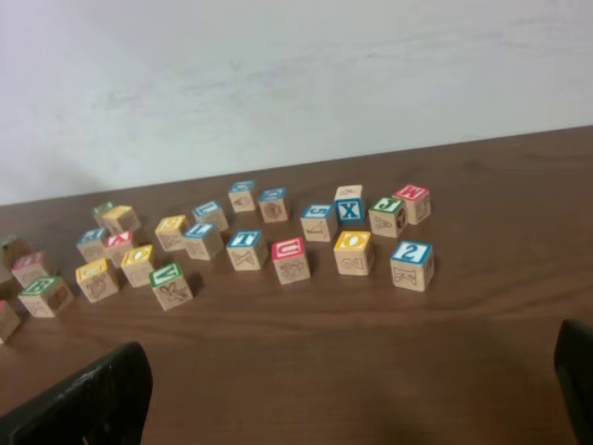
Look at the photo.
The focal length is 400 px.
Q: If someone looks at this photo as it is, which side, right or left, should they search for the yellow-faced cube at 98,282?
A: Left
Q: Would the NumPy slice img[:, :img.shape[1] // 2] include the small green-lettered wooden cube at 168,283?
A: Yes
